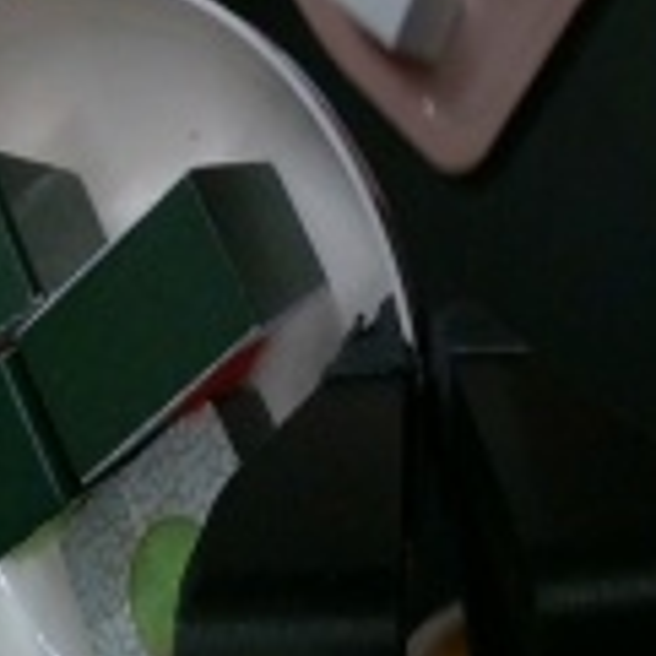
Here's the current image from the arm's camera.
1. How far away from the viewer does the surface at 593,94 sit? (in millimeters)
304 millimeters.
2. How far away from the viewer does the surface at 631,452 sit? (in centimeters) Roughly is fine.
9 centimeters.
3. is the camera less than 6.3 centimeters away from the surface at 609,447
No.
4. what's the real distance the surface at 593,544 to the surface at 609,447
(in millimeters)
15 millimeters.
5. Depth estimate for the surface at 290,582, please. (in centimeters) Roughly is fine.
8 centimeters.
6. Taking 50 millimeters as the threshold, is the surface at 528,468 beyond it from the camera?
Yes.
